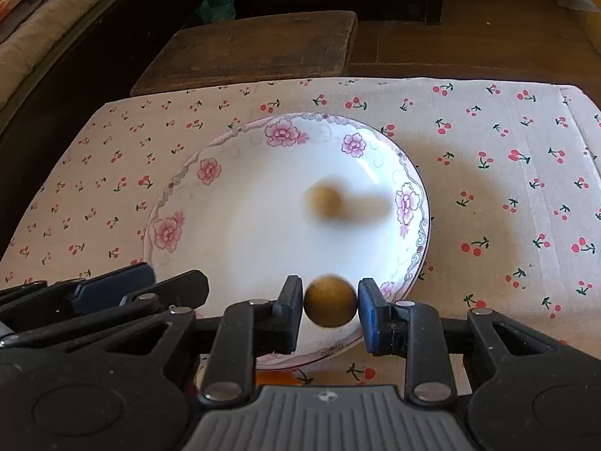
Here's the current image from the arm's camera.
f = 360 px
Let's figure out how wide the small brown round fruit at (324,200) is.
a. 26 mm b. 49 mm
a. 26 mm
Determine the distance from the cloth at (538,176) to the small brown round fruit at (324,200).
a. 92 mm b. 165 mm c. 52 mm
b. 165 mm
